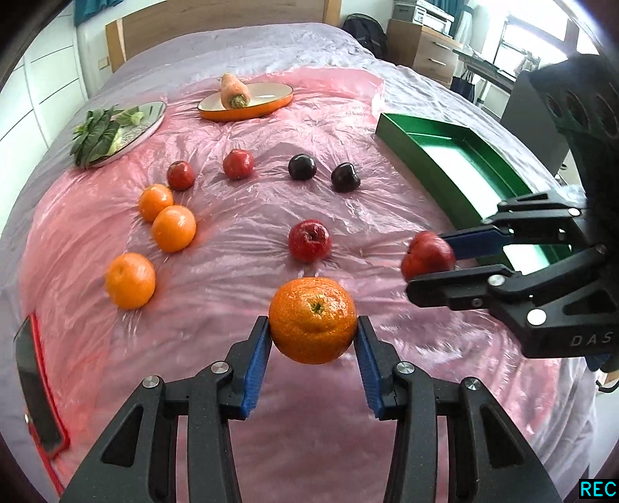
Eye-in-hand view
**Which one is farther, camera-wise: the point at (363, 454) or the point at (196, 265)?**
The point at (196, 265).

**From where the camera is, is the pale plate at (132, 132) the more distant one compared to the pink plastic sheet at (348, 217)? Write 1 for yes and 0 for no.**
1

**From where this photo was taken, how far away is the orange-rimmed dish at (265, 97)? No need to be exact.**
339 mm.

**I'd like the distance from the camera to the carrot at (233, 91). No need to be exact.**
288 mm.

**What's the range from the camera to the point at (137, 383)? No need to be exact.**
116 mm.

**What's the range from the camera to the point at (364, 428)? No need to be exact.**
117 mm.

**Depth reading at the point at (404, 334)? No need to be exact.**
150 mm.

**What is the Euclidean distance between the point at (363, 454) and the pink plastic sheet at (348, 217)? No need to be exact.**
183 mm.

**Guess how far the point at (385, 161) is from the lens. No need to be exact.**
254 mm.

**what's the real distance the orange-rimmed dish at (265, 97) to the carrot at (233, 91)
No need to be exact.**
70 mm.

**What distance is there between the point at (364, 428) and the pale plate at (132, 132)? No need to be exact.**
552 mm.

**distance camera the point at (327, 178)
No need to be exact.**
226 mm.

